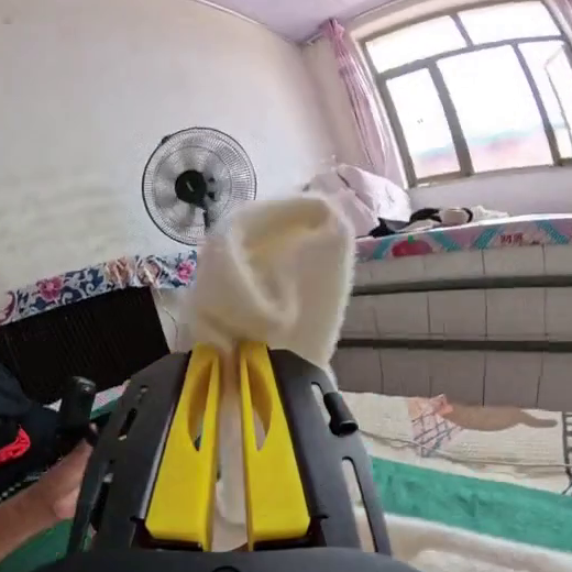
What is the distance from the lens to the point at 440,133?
2.740 m

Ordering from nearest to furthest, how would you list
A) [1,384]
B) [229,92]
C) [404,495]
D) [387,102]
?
[404,495], [1,384], [229,92], [387,102]

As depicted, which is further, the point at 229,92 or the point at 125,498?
the point at 229,92

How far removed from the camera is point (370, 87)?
282.8cm

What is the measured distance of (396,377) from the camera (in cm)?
125.9

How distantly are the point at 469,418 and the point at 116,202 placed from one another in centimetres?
155.5

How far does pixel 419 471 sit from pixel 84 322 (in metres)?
1.209

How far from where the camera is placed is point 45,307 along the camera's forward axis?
3.039 ft

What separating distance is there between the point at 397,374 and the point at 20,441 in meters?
1.336

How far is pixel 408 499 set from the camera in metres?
0.356

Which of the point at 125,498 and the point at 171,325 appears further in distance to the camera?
the point at 171,325

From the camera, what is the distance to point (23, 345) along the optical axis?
846 mm

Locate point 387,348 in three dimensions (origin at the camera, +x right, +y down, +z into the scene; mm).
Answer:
(436, 247, 1262)

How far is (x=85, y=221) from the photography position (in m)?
1.187

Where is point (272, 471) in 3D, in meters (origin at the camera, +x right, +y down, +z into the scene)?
(-0.002, 0.043, 0.064)

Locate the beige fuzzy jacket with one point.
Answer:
(276, 270)

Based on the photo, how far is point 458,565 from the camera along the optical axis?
0.218 meters

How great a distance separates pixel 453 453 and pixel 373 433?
16.5cm
